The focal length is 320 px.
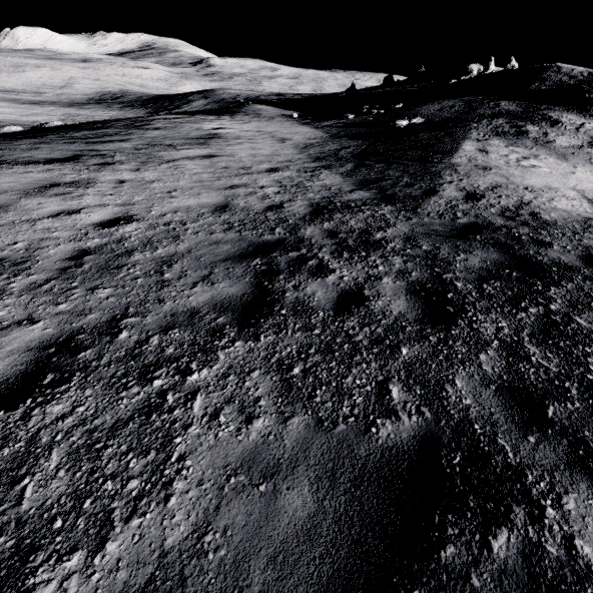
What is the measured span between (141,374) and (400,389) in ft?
7.41

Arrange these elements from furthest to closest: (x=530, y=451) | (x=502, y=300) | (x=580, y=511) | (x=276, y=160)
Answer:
(x=276, y=160)
(x=502, y=300)
(x=530, y=451)
(x=580, y=511)

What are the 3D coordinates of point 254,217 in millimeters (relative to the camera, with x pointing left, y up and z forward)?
(858, 1633, 6660)

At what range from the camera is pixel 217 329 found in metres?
3.42

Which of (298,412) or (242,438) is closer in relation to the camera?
(242,438)

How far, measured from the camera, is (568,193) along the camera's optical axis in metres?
9.03

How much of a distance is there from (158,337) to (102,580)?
6.55 ft

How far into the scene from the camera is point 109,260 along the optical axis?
478 cm

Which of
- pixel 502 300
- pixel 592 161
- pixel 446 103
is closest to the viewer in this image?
pixel 502 300

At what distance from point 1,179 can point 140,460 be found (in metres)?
8.53

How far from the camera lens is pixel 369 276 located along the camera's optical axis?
4516mm

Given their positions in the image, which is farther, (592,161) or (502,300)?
(592,161)

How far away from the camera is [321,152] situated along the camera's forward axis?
44.9ft

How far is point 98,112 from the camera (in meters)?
57.0

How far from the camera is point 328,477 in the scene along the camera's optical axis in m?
2.08

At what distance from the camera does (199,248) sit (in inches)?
206

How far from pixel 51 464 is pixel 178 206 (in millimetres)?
5844

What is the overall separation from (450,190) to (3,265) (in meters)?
9.27

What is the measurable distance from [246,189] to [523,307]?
22.2ft

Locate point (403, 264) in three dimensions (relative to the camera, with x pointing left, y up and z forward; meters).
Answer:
(-1.62, 0.48, 4.86)

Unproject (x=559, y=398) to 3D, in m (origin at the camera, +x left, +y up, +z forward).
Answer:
(-2.17, -0.84, 2.63)

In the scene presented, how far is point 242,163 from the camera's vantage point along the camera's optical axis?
1107cm

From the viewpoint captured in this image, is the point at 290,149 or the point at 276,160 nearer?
the point at 276,160
